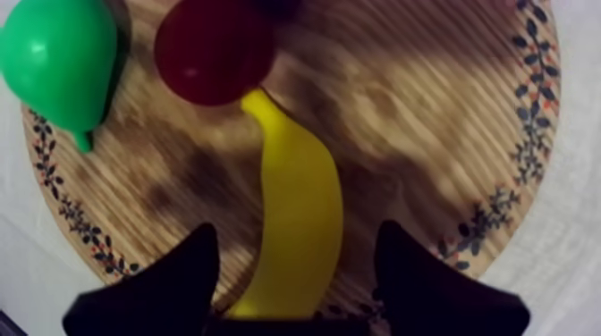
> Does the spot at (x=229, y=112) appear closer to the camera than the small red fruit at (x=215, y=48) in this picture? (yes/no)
no
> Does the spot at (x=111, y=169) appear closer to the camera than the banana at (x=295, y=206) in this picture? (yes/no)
no
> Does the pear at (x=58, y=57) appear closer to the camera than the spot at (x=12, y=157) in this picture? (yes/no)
yes
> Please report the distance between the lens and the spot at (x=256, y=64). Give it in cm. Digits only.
13.4
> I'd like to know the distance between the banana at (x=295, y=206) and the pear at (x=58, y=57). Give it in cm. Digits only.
12.3
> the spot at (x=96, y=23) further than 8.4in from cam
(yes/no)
no
